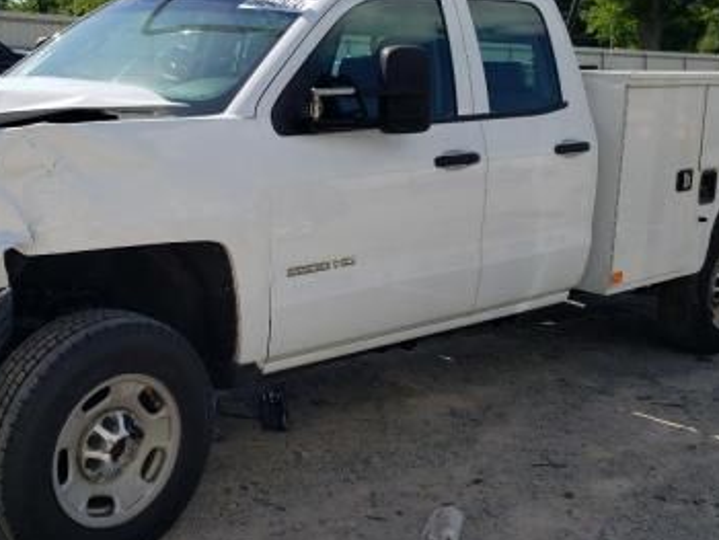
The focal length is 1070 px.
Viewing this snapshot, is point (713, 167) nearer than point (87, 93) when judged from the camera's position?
No

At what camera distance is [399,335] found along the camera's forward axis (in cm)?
465

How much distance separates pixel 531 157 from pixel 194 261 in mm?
1885

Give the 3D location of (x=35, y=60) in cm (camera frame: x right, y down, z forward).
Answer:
(-150, -97, 482)

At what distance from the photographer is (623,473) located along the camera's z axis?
15.6 ft

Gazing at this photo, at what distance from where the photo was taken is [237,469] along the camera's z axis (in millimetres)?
4502

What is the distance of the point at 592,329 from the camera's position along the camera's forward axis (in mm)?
7152

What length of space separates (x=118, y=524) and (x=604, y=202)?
122 inches

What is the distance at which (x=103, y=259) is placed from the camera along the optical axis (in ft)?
12.2

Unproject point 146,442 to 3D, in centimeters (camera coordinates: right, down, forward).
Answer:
(-73, 59, 362)

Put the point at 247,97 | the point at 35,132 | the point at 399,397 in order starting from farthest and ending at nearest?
the point at 399,397 > the point at 247,97 > the point at 35,132

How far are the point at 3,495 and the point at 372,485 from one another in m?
1.69

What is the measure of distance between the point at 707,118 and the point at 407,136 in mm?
2399

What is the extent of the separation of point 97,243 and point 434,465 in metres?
1.98

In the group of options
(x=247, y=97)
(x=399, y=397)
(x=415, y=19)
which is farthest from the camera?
(x=399, y=397)

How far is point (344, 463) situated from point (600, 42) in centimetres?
5512

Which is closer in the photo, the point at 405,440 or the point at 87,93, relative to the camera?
the point at 87,93

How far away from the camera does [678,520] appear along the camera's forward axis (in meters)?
4.32

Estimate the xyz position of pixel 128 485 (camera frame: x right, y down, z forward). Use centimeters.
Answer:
(-79, 73, 361)

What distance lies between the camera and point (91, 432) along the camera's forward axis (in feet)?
11.3

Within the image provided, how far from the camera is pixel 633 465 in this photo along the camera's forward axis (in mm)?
4854

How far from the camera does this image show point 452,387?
226 inches

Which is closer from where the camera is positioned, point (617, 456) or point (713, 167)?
point (617, 456)
